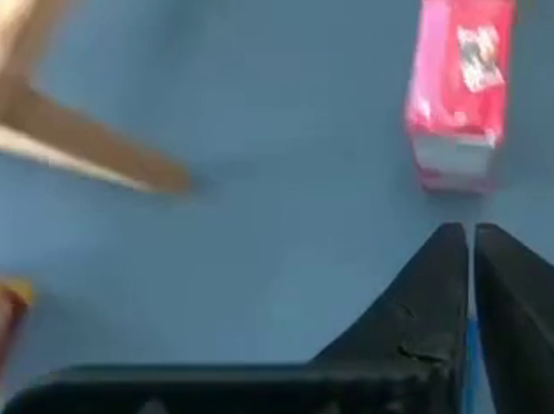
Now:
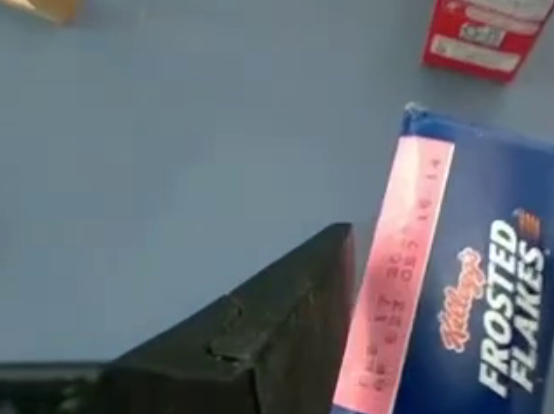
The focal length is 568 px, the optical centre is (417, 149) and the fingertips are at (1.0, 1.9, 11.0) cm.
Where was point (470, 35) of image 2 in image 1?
[448, 179]
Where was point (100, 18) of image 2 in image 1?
[200, 189]
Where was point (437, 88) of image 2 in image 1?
[436, 200]
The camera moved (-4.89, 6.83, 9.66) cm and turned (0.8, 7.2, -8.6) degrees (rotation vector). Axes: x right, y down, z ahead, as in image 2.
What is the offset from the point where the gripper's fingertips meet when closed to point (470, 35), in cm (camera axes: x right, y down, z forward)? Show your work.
In image 1: (448, 179)
Lens distortion: small
Without the rotation = (448, 179) rotated by (-0.8, -7.2, 8.6) degrees = (371, 186)
Parallax in y = 186 - 35 = 151 px
Pixels from centre = 186 - 149 = 37 px
Depth = (focal length * move down - pixels from centre * move ahead) / parallax = (568 * 6.83 - 37 * 9.66) / 151 = (3879.44 - 357.42) / 151 = 3522.02 / 151 = 23.3 cm
Right of the camera = (x - centre x) * depth / focal length = (470 - 417) * 23.3 / 568 = 2.2 cm
Down from the camera = (y - centre y) * depth / focal length = (35 - 149) * 23.3 / 568 = -4.7 cm
Offset = (right, down, depth) - fingertips = (2.2, -4.7, 23.3) - (1.0, 1.9, 11.0) = (1.2, -6.6, 12.3) cm
Between the fingers? no
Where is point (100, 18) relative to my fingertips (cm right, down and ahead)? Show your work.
In image 1: (200, 189)
Lens distortion: small
Without the rotation = (200, 189) rotated by (-0.8, -7.2, 8.6) degrees = (109, 159)
Parallax in y = 159 - 18 = 141 px
Pixels from centre = 159 - 149 = 10 px
Depth = (focal length * move down - pixels from centre * move ahead) / parallax = (568 * 6.83 - 10 * 9.66) / 141 = (3879.44 - 96.6) / 141 = 3782.84 / 141 = 26.8 cm
Right of the camera ≈ -15.1 cm
Down from the camera ≈ -6.3 cm
Offset = (right, down, depth) - fingertips = (-15.1, -6.3, 26.8) - (1.0, 1.9, 11.0) = (-16.1, -8.2, 15.8) cm
Between the fingers? no
